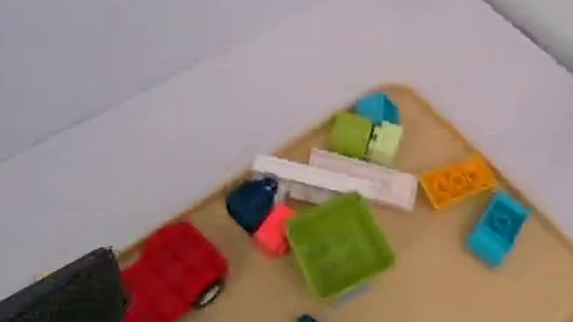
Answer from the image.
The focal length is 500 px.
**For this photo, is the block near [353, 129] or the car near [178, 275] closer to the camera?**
the car

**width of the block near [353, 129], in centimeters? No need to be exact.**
approx. 3 centimeters

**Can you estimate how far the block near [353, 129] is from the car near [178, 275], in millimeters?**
approx. 180 millimeters

